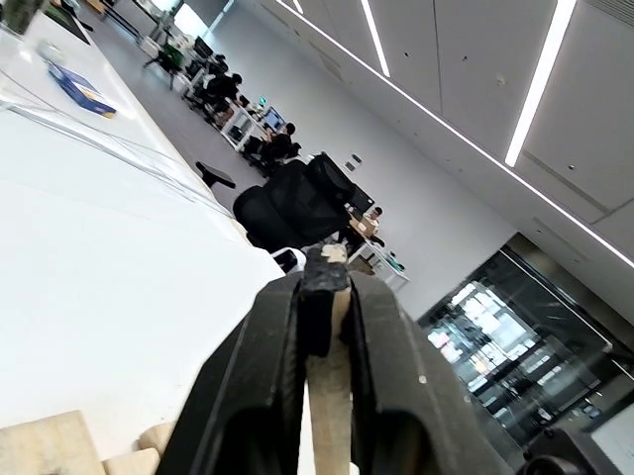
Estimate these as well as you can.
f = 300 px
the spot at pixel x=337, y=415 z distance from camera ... 8.8cm
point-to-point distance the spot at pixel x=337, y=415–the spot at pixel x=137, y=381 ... 25.2cm
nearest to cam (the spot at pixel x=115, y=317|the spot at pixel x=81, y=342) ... The spot at pixel x=81, y=342
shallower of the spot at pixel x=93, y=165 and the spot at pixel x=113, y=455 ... The spot at pixel x=113, y=455
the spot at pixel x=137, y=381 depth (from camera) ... 26.5cm
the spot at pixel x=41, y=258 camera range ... 28.2cm
